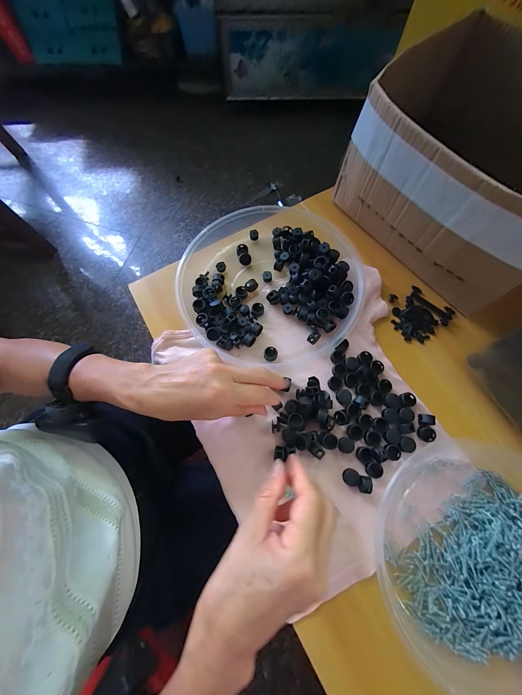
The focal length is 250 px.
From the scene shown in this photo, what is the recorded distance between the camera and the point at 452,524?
260mm

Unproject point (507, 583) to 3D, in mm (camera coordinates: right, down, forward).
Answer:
(225, 217, 231)

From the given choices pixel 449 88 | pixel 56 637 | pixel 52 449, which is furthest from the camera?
pixel 449 88

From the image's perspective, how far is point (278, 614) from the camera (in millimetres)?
168

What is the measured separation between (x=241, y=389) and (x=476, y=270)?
0.295 m

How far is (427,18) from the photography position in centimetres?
42.5

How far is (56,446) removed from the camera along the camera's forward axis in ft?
0.984

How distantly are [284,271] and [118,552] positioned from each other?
381 mm

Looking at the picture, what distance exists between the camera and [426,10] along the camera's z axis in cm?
41.5

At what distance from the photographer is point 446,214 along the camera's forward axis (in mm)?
263

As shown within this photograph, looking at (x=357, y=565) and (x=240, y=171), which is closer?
(x=357, y=565)

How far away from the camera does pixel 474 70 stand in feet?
1.061

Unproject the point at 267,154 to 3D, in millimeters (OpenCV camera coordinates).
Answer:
(29, -898, 1172)

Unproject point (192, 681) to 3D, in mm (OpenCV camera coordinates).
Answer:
(-44, 213, 161)

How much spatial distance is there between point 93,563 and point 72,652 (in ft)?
0.207

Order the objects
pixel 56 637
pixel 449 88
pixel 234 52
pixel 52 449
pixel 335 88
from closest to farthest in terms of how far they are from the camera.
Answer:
pixel 56 637
pixel 52 449
pixel 449 88
pixel 234 52
pixel 335 88

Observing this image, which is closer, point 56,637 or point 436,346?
point 56,637

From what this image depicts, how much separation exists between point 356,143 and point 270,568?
0.438 metres

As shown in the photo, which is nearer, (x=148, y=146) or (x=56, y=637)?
(x=56, y=637)

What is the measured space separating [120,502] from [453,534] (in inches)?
14.09

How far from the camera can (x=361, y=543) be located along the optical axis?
0.853ft

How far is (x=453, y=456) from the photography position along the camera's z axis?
0.283m

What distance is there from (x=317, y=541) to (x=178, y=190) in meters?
1.303
